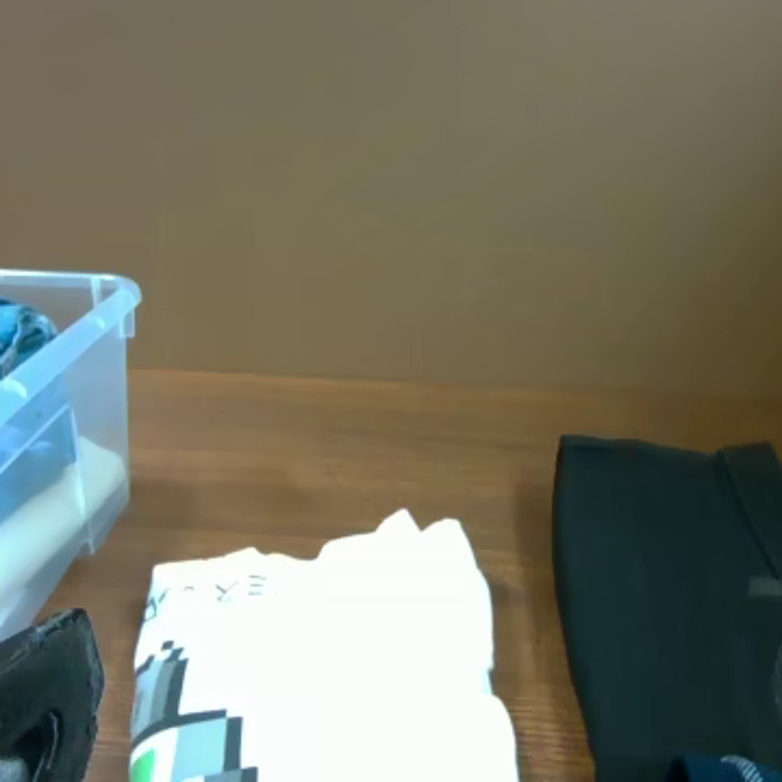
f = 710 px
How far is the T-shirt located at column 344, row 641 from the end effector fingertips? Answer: 9.0 inches
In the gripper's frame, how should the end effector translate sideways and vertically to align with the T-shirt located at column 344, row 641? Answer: 2.0 inches to the left, 6.2 inches down
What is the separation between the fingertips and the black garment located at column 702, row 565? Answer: 11.5 inches
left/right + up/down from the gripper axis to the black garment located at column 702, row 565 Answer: 4.8 inches to the right, 6.2 inches down
